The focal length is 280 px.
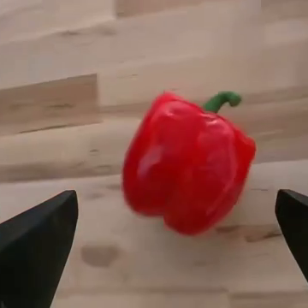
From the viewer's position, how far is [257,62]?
211 millimetres

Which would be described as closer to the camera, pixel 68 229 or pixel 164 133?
pixel 68 229

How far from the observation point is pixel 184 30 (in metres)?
0.23

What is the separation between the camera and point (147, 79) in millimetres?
230

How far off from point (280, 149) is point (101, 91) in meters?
0.15

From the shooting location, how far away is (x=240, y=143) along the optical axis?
16.7cm

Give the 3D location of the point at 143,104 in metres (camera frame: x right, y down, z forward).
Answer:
(-0.009, -0.041, 0.229)

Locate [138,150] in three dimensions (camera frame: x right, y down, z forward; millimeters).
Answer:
(-9, -2, 169)

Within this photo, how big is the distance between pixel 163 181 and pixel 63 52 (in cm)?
16.1

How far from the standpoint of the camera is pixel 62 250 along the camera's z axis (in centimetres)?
9.1

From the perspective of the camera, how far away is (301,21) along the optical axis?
0.675 feet

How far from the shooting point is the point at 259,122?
20.9 cm

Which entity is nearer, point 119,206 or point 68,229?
point 68,229

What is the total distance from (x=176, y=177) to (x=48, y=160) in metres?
0.13

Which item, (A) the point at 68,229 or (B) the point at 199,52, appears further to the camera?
(B) the point at 199,52

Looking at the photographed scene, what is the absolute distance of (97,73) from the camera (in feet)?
0.79

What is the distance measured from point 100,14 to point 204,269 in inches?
8.99
